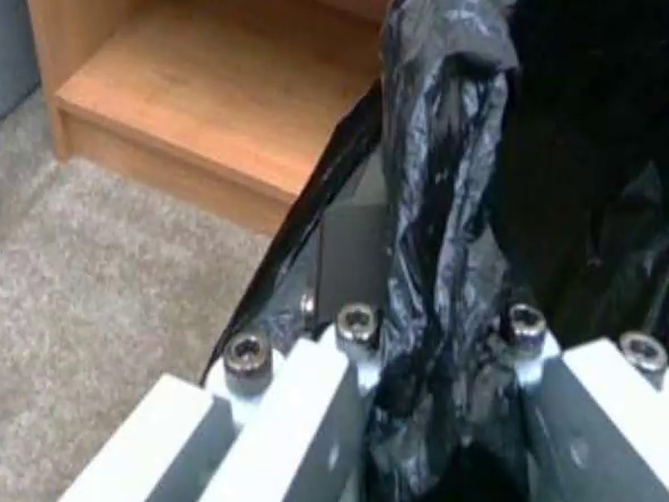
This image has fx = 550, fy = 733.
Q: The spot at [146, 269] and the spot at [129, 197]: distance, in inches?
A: 3.2 inches.
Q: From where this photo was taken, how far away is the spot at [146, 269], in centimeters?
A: 55.3 centimeters.
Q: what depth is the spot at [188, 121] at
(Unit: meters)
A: 0.577 meters.
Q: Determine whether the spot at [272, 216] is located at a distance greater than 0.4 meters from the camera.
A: Yes.
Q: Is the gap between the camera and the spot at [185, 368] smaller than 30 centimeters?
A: No.
